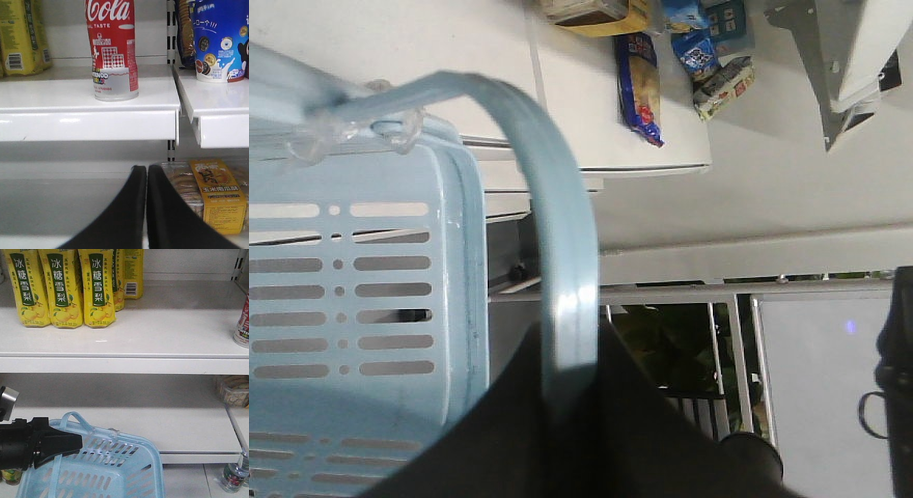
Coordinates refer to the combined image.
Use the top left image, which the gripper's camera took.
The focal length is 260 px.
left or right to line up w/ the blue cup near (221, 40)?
right
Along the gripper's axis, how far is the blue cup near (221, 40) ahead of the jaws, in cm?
24.8 centimeters
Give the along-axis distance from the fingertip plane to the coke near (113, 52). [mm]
182 millimeters
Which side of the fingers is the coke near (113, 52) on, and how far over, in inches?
1.3 inches left
